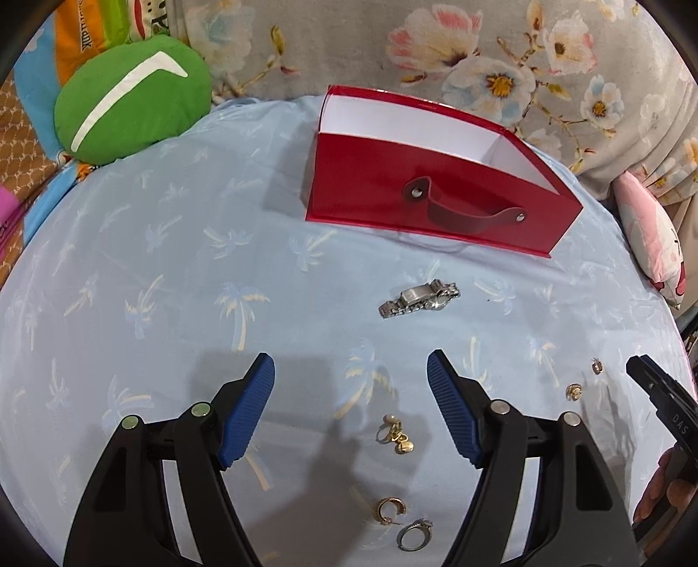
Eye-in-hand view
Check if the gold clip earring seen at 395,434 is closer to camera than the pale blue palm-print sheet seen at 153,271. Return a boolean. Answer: True
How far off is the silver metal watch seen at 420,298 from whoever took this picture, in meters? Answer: 0.203 m.
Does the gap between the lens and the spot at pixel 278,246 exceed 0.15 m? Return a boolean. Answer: True
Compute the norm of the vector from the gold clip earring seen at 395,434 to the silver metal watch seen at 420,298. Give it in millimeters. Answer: 104 mm.
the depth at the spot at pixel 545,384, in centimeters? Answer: 17.6 cm.
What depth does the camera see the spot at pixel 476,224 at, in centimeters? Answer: 22.3 cm.
